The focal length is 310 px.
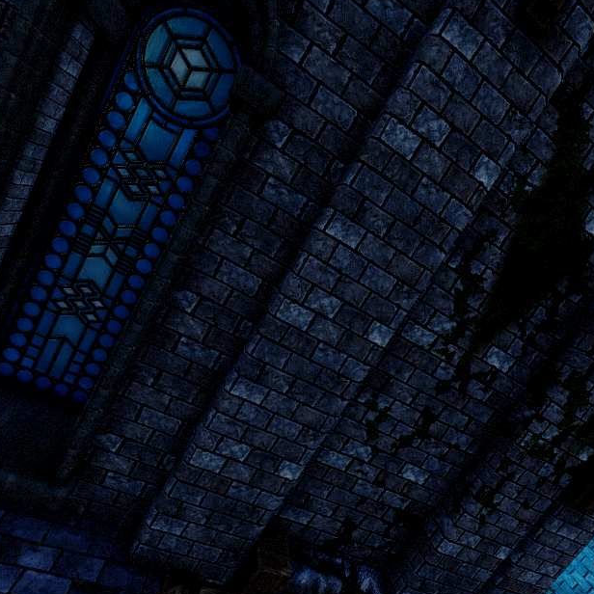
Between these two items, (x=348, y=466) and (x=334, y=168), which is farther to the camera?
(x=348, y=466)

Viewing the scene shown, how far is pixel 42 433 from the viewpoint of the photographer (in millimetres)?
2760

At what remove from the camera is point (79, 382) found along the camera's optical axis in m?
3.03

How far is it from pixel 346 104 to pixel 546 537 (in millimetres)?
5092

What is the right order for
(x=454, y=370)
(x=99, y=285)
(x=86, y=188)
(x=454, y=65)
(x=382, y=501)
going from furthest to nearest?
(x=382, y=501)
(x=454, y=370)
(x=99, y=285)
(x=86, y=188)
(x=454, y=65)

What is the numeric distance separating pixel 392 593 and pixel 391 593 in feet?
0.05

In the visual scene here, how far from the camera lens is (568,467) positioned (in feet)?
10.9

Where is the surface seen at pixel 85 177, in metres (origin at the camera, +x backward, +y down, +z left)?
(-2.61, -1.01, 1.79)

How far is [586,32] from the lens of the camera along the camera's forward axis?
7.30 feet

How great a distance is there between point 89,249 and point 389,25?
301 cm

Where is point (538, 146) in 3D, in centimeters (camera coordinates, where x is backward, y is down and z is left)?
(-268, -130, -208)

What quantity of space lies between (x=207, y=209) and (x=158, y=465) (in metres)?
2.41

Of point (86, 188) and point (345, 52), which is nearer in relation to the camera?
point (345, 52)

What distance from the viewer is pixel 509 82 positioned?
2.23 meters

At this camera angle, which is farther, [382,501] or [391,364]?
[382,501]

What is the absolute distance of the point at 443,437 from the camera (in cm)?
334

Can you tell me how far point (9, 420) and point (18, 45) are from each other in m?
2.86

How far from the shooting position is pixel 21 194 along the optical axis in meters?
2.23

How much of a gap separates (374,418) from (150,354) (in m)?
2.24

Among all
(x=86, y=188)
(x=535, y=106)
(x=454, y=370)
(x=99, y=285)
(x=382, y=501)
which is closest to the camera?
(x=535, y=106)

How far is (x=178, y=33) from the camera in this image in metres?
2.46

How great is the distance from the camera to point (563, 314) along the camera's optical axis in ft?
10.4

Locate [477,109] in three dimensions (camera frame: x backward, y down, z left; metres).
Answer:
(-2.24, -1.35, -1.30)
